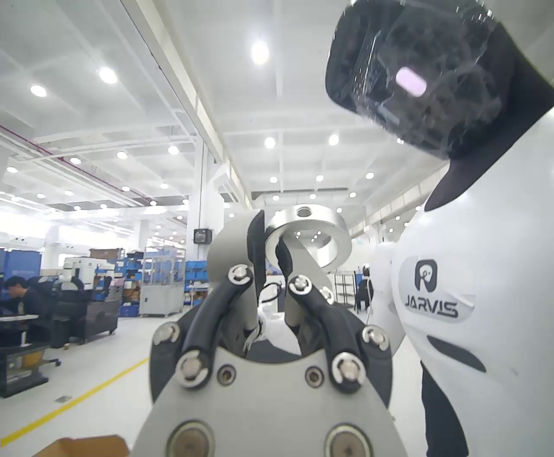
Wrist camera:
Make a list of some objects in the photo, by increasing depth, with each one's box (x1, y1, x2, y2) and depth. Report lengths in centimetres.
- blue storage bin: [119, 304, 139, 317], 534.8 cm
- white machine cabinet: [139, 249, 185, 316], 544.7 cm
- brown cardboard box: [90, 248, 123, 260], 610.3 cm

